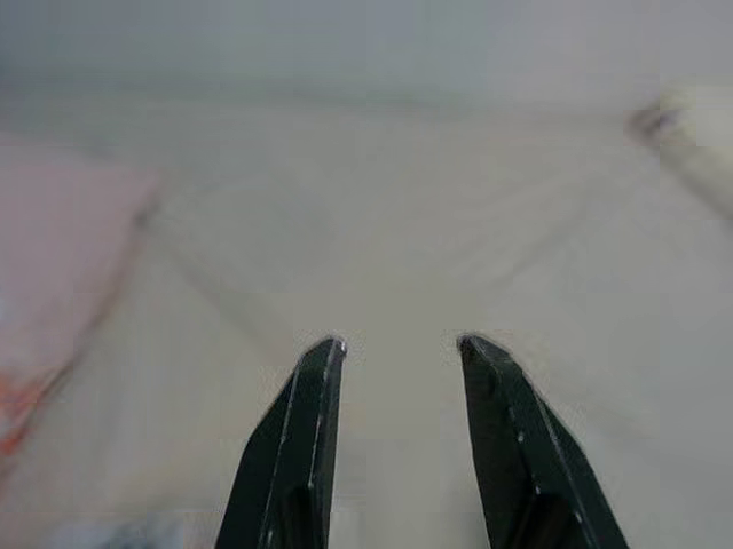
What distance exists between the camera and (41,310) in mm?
439

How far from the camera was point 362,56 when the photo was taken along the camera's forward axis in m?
0.826

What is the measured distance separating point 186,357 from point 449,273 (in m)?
0.314

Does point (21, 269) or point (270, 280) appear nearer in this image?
point (21, 269)

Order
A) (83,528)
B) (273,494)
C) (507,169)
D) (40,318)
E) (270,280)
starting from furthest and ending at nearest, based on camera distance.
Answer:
(507,169), (270,280), (40,318), (83,528), (273,494)

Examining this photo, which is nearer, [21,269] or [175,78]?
[21,269]

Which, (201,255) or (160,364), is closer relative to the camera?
(160,364)

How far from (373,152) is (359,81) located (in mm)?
176

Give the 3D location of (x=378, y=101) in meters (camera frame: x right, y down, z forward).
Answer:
(0.012, -0.323, 0.875)

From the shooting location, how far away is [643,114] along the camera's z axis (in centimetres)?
92.3

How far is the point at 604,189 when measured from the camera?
2.556 feet

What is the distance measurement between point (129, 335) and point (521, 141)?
687mm

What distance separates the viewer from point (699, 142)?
2.713 feet

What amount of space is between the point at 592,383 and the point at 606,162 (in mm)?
486

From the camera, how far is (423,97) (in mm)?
886

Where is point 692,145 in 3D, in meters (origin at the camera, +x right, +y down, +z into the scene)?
(0.565, -0.229, 0.830)

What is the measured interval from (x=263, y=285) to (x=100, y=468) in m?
0.238

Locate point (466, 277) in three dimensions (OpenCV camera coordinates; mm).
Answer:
(116, 3, 582)

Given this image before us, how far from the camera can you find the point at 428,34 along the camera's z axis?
0.813 m

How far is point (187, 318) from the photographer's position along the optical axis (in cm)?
50.6

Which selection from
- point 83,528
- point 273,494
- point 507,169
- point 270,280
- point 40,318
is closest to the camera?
point 273,494

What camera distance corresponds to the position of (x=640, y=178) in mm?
802

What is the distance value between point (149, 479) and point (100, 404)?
0.306 ft
